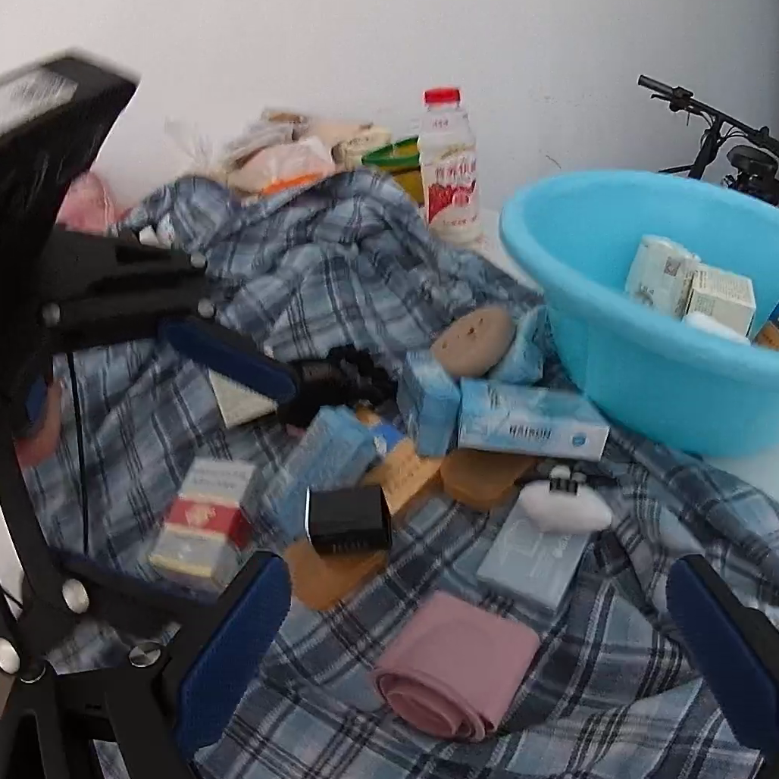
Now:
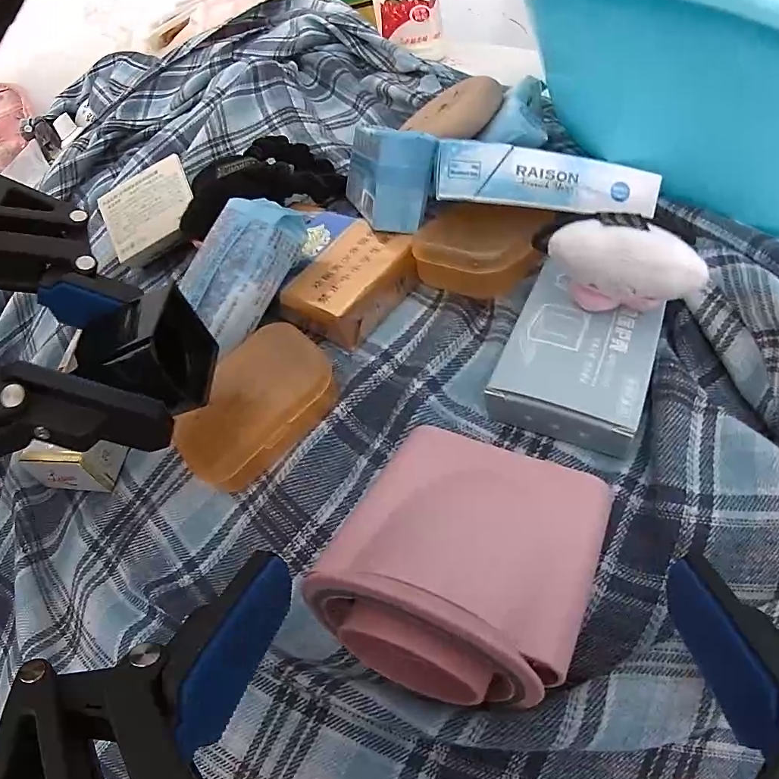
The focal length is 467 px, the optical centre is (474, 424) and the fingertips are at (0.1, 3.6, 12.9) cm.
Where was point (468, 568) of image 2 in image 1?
[455, 669]
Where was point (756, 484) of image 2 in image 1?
[627, 639]
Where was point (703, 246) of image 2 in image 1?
[627, 483]
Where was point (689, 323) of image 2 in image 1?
[610, 535]
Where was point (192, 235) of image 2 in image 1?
[287, 419]
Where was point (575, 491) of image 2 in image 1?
[518, 636]
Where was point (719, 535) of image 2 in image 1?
[601, 666]
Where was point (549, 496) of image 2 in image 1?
[503, 637]
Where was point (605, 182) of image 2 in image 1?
[569, 435]
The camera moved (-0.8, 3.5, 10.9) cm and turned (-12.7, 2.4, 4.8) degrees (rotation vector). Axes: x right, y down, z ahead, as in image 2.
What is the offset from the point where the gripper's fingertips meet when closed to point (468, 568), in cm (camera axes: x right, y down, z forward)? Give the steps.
Same point in image 1: (455, 669)
Lens distortion: too large to triangulate
Estimated depth ≈ 9.3 cm
Right of the camera = (x − centre x) × depth ÷ focal length = (468 − 474) × 9.3 ÷ 467 = -0.1 cm
Down from the camera = (y − centre y) × depth ÷ focal length = (568 − 424) × 9.3 ÷ 467 = 2.9 cm
From the fingertips = (right, down, depth) − fingertips = (-0.1, 2.9, 9.3) − (0.1, 3.6, 12.9) = (-0.2, -0.7, -3.6) cm
Between the fingers? maybe
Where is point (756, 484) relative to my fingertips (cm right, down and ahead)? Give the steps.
Same point in image 1: (627, 639)
Lens distortion: significant, but it mostly cancels in the depth
Without the rotation = (627, 639) rotated by (12.7, -2.4, -4.8) degrees = (608, 510)
Parallax in x = 608 − 756 = -148 px
Pixels from centre = 608 − 474 = 134 px
Depth = (focal length × move right − pixels from centre × move ahead) ÷ parallax = (467 × (-0.8) − 134 × 10.9) ÷ (-148) = (-373.6 − 1460.6) ÷ (-148) = -1834.2 ÷ (-148) = 12.4 cm
Right of the camera ≈ 8.7 cm
Down from the camera ≈ 1.8 cm
From the fingertips = (right, down, depth) − fingertips = (8.7, 1.8, 12.4) − (0.1, 3.6, 12.9) = (8.6, -1.8, -0.5) cm
Between the fingers? no
